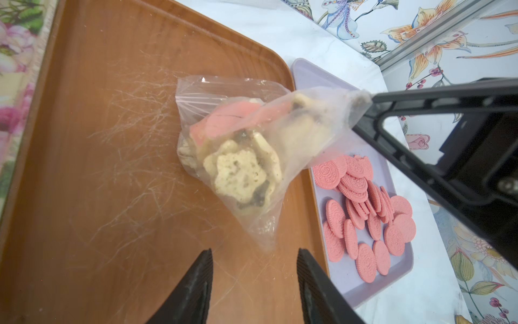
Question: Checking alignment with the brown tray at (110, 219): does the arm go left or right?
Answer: Measured against the claw, the brown tray at (110, 219) lies left.

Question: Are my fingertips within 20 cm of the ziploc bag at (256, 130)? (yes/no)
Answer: Yes.

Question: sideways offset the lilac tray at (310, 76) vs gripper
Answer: I need to move sideways to line up with the lilac tray at (310, 76), and the move is 8.7 cm right.

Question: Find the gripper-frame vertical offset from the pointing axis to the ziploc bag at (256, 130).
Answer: For the arm to point straight at the ziploc bag at (256, 130), its up/down shift in the tool frame is 5.6 cm up.

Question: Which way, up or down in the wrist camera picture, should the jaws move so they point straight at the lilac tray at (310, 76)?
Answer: For pointing at the lilac tray at (310, 76), the required shift in the wrist image is up.

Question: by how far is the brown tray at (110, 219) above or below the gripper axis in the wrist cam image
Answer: Measured in the wrist cam image, the brown tray at (110, 219)'s vertical distance from the end effector's aim line is 0.6 cm up.

